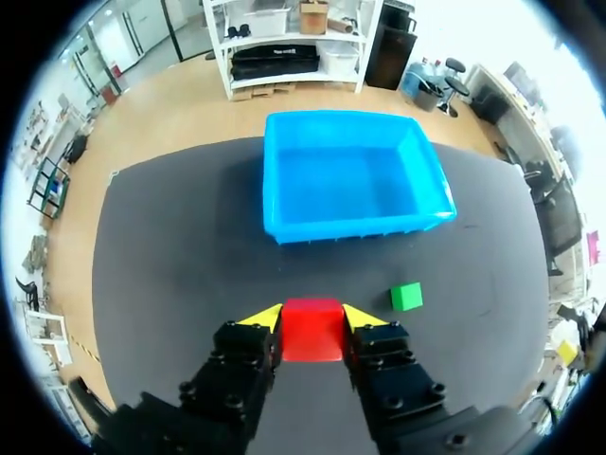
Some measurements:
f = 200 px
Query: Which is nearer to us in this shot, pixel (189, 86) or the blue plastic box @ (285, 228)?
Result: The blue plastic box @ (285, 228).
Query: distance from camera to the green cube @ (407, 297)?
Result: 8.2 inches.
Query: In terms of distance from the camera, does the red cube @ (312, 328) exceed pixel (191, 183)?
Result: No.
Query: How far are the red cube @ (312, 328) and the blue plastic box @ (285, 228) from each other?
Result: 4.2 inches.
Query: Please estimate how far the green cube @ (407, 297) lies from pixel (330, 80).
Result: 67.4 inches.
